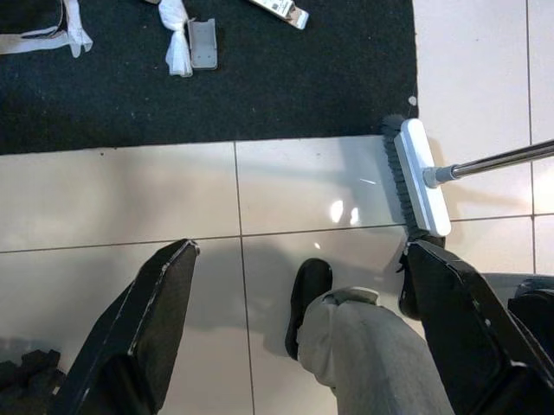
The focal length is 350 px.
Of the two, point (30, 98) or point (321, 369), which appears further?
point (30, 98)

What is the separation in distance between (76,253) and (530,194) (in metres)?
0.90

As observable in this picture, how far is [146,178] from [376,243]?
460 millimetres

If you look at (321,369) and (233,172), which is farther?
(233,172)

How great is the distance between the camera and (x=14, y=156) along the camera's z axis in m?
0.65

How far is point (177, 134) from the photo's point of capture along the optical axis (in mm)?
654

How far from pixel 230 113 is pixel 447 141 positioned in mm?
425

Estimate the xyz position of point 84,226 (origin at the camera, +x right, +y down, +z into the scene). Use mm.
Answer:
(-369, 34, 666)

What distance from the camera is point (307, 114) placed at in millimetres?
665

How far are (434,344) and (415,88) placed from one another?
679 mm

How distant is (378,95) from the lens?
2.199 ft

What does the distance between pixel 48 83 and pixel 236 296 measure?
0.53 metres

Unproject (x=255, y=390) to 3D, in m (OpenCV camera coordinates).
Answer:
(-0.043, 0.360, 0.692)

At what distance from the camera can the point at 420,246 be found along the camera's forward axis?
106 millimetres

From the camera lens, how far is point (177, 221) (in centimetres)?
67.0

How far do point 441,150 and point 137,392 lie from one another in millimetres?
723

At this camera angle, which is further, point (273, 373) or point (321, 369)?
point (273, 373)

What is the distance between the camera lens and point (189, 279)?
105mm

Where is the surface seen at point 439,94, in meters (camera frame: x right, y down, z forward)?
(0.315, -0.224, 0.677)

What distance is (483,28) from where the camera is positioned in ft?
2.21

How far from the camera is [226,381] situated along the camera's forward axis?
690 mm
